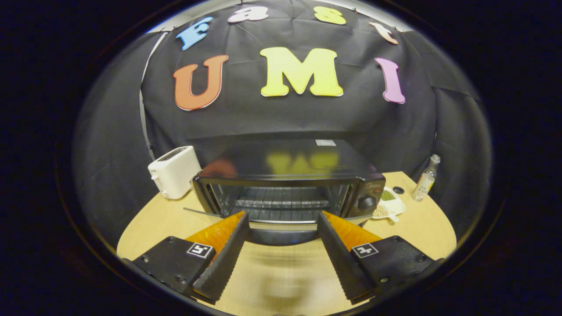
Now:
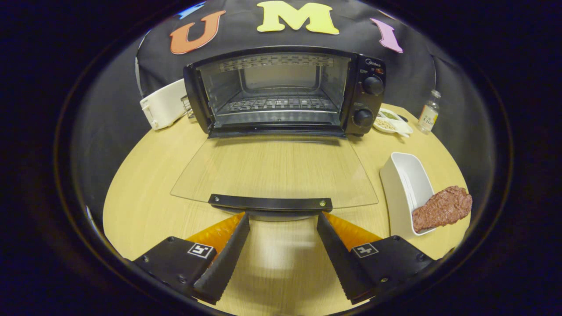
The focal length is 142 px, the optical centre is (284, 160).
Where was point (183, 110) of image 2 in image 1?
[190, 180]
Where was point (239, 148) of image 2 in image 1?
[248, 245]
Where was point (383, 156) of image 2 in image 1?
hidden
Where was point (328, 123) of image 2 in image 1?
hidden
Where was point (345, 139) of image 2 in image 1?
hidden
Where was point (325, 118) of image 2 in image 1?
hidden
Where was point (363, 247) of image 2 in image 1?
on the gripper
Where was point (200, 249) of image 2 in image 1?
on the gripper
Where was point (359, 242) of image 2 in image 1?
on the gripper
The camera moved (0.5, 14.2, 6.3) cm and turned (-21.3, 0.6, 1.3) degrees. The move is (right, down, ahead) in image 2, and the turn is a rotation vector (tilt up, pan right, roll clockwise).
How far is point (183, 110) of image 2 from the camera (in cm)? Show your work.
Match in image 1: (190, 180)
Lens distortion: too large to triangulate
Depth ≈ 39.7 cm
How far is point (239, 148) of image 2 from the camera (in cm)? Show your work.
Match in image 1: (248, 245)
Lens distortion: too large to triangulate
Depth ≈ 26.1 cm
